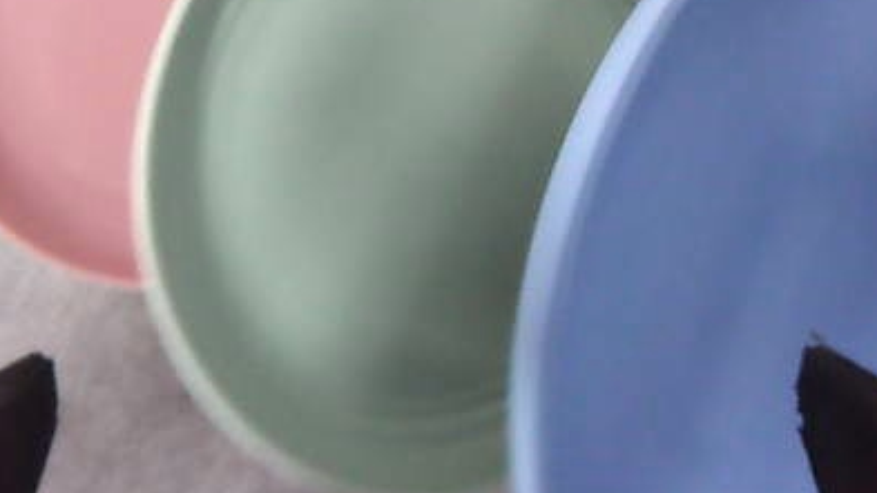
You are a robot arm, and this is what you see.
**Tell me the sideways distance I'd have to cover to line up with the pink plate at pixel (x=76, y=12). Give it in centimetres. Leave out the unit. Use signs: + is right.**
-14.1

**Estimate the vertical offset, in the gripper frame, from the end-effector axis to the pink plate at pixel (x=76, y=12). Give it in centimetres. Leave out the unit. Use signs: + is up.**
-2.6

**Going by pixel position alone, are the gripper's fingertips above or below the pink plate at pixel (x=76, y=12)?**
below

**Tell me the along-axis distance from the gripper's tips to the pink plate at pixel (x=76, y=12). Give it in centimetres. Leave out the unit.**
29.4

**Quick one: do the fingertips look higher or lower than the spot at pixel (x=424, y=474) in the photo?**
higher

